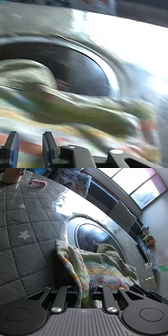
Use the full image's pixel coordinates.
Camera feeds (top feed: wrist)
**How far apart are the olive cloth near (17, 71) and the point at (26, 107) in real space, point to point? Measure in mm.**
Approx. 66 mm

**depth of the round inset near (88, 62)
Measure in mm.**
Approx. 347 mm

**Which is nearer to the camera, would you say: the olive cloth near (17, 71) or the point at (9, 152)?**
The point at (9, 152)

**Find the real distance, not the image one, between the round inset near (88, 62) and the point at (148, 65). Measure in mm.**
Approx. 105 mm

